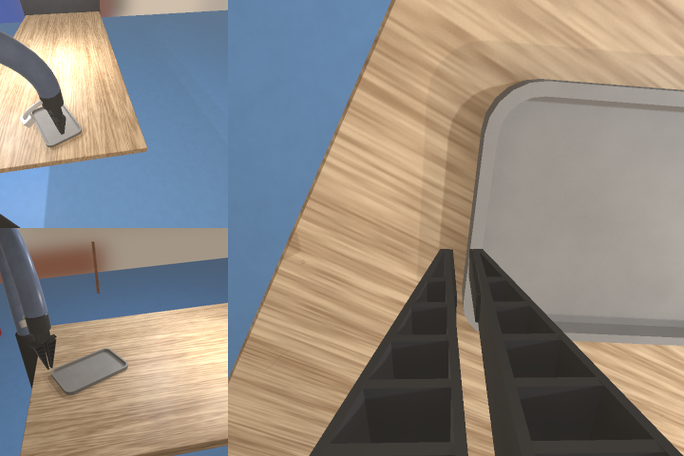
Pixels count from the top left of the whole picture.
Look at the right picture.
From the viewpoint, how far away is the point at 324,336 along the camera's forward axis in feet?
0.839

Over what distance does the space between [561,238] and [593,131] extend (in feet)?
0.214

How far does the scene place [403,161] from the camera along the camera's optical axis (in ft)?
0.669

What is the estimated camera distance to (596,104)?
194mm

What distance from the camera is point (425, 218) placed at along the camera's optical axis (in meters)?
0.220

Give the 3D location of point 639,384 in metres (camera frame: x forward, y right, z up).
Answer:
(0.294, 0.143, -0.122)

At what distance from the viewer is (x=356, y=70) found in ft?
3.353

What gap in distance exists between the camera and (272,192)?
1.162 m

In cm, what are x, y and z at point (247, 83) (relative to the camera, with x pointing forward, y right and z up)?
(101.7, -59.0, 40.9)

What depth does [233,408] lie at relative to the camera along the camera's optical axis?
0.283 meters

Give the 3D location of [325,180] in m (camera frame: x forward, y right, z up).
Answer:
(0.206, -0.074, 0.027)

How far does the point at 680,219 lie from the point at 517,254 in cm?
9.9

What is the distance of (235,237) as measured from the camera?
122.5 cm

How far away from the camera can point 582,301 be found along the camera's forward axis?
25.1 centimetres
